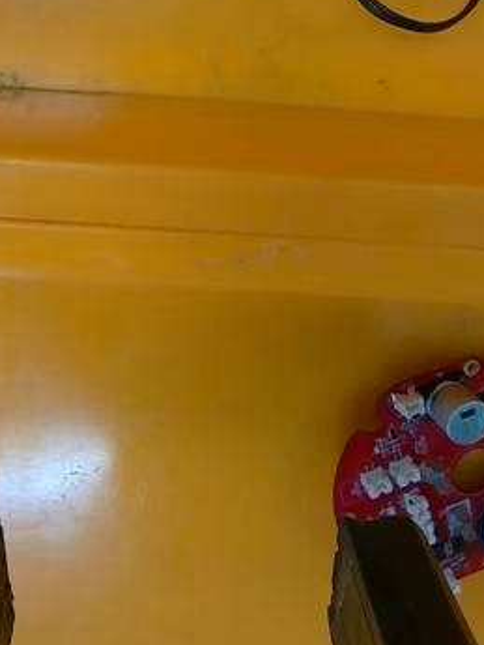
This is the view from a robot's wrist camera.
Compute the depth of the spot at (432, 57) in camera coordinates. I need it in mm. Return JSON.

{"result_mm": 222}

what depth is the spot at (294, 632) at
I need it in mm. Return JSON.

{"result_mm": 325}

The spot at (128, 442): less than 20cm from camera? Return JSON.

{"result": false}

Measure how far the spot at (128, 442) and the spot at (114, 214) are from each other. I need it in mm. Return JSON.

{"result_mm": 127}

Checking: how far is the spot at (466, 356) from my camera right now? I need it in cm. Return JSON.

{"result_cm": 27.2}

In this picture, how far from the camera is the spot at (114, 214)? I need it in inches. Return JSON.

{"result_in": 6.6}

